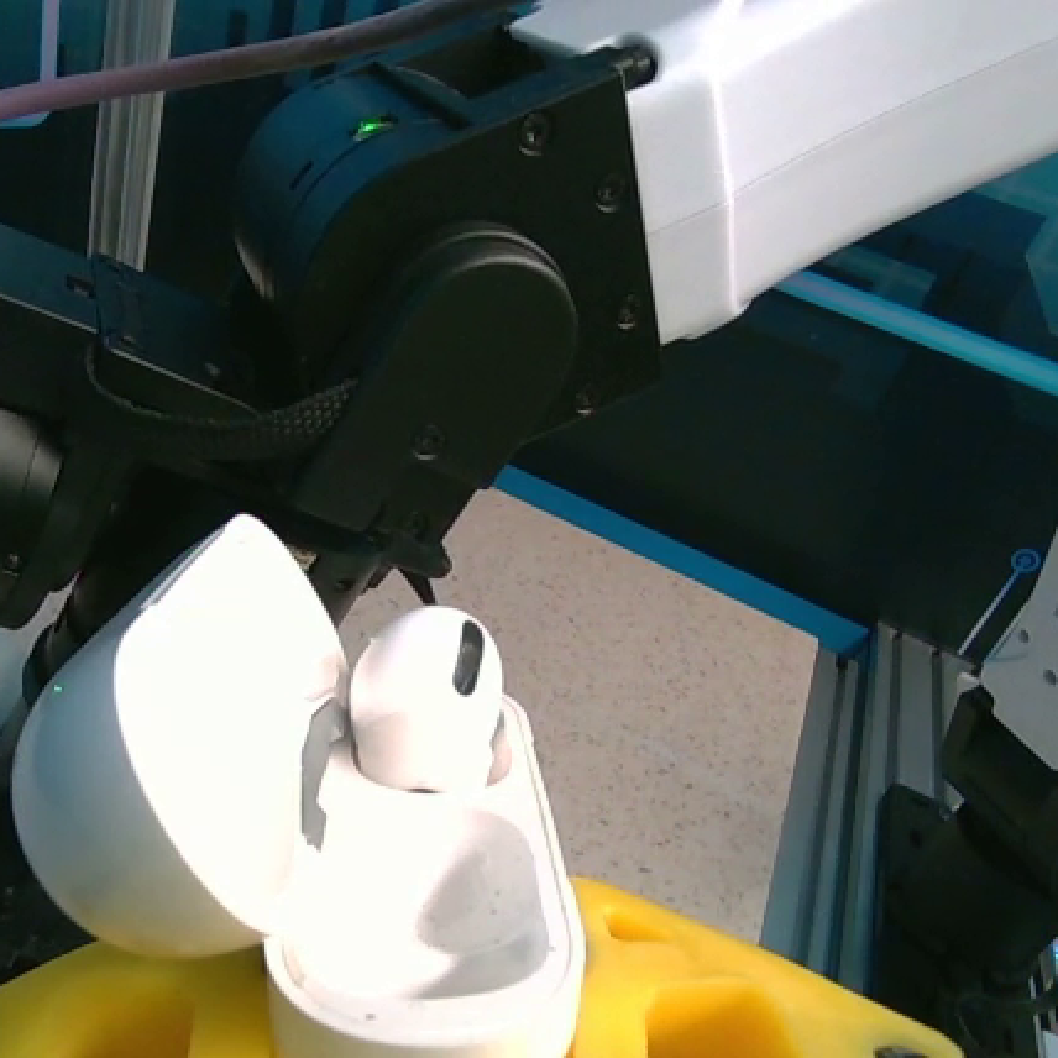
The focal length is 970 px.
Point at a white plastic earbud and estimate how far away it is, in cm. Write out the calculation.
Pixel: (426, 681)
Endpoints: (415, 790), (434, 606)
Apparent size = √((434 − 415)² + (790 − 606)²) = 185 px
Physical size ≈ 1.6 cm
Depth = focal length × physical size ÷ apparent size = 970 × 1.6 ÷ 185 = 8.4 cm
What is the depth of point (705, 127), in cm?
15.9
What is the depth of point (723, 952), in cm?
7.5
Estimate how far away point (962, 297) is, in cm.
62.6
